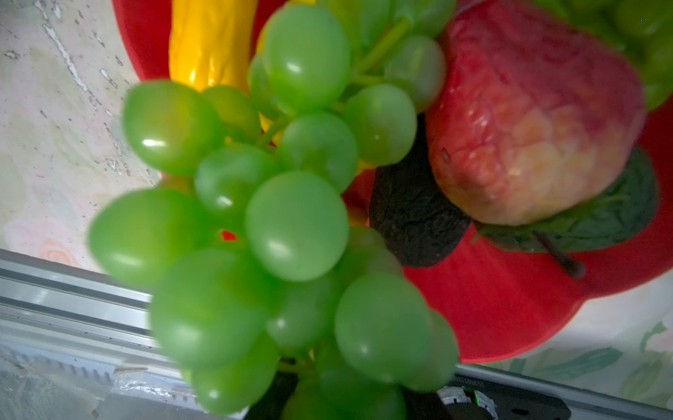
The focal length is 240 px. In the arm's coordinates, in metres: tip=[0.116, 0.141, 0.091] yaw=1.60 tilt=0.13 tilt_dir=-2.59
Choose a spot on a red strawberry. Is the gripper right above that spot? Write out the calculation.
Red strawberry: at (536, 116)
Going straight down, the gripper lands at: (347, 247)
Offset right in the picture ≈ 0.050 m
Offset up in the picture ≈ 0.082 m
Picture right, in the arm's axes = (cos(yaw), sin(yaw)) = (cos(1.60), sin(1.60)) = (-0.029, 1.000)
Picture up, in the arm's axes = (-sin(yaw), cos(yaw)) = (-1.000, -0.029)
Move = offset right * picture right + offset up * picture up = 0.050 * (-0.029, 1.000) + 0.082 * (-1.000, -0.029) = (-0.083, 0.048) m
New position = tip + move = (0.116, 0.141) + (-0.083, 0.048) = (0.033, 0.189) m
Distance to move = sqrt((-0.083)^2 + 0.048^2) = 0.096 m
Lined up (within 0.02 m)? 0.096 >= 0.02, so no
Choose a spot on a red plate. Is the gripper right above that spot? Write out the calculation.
Red plate: at (505, 298)
Going straight down, the gripper lands at: (347, 247)
Offset right in the picture ≈ 0.095 m
Offset up in the picture ≈ -0.011 m
Picture right, in the arm's axes = (cos(yaw), sin(yaw)) = (cos(1.60), sin(1.60)) = (-0.029, 1.000)
Picture up, in the arm's axes = (-sin(yaw), cos(yaw)) = (-1.000, -0.029)
Move = offset right * picture right + offset up * picture up = 0.095 * (-0.029, 1.000) + (-0.011) * (-1.000, -0.029) = (0.008, 0.095) m
New position = tip + move = (0.116, 0.141) + (0.008, 0.095) = (0.124, 0.236) m
Distance to move = sqrt(0.008^2 + 0.095^2) = 0.095 m
Lined up (within 0.02 m)? 0.095 >= 0.02, so no
